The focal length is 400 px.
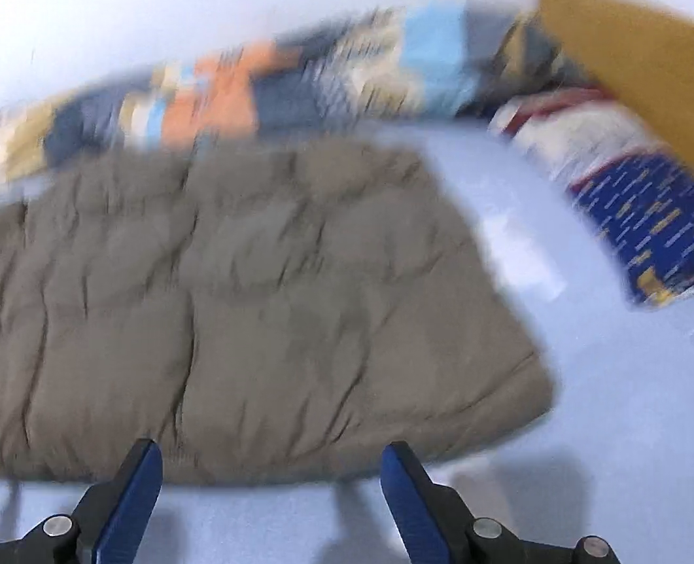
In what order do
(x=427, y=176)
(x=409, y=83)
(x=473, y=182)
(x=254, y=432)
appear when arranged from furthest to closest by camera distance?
(x=409, y=83) > (x=473, y=182) > (x=427, y=176) > (x=254, y=432)

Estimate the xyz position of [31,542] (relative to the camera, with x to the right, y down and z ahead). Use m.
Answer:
(-0.058, 0.049, 0.046)

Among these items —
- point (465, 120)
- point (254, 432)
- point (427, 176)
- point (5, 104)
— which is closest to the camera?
point (254, 432)

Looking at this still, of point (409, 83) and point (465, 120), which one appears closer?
point (409, 83)

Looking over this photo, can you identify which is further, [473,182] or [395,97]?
[395,97]

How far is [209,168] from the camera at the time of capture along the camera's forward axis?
0.311m

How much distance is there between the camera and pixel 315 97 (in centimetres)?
65.2

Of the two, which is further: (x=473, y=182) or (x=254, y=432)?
(x=473, y=182)

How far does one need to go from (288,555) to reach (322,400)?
0.099 m

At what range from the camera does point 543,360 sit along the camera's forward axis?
0.692 feet

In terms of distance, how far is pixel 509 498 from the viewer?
0.226 metres

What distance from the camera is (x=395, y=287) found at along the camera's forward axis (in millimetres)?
240

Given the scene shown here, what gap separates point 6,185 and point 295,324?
813 mm

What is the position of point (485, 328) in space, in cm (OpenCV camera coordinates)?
(8.1, 2.5, 22.2)

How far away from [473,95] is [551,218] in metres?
0.351

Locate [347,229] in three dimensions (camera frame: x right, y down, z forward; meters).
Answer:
(0.001, -0.036, 0.272)

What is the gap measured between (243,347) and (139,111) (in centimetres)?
63.9

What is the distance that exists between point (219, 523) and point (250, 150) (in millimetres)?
290

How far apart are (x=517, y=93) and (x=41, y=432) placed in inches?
35.71

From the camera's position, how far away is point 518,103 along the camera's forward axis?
707mm

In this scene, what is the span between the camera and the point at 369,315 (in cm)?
22.4

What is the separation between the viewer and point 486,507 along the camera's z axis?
0.221 meters

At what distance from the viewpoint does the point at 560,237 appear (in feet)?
1.473
